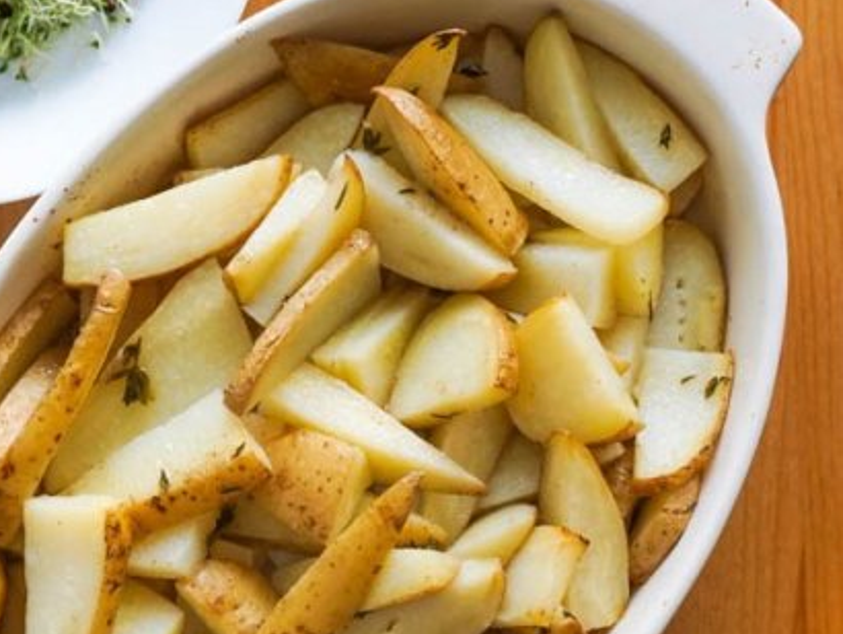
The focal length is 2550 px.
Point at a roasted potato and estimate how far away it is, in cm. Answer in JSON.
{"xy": [157, 371], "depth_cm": 70.2}
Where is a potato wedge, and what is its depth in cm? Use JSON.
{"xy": [50, 418], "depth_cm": 68.4}
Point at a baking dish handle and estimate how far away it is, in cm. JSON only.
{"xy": [687, 3], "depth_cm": 68.5}
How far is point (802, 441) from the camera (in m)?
0.765
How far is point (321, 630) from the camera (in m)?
0.683
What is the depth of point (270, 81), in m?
0.723
